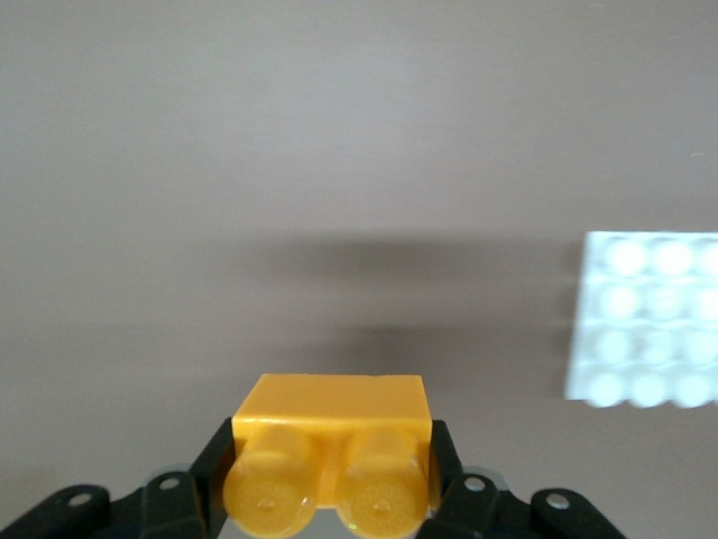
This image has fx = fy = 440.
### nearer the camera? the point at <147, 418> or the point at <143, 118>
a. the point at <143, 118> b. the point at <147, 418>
a

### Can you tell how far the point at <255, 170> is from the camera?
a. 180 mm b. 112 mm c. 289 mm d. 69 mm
c

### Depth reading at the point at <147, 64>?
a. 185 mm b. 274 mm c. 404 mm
b

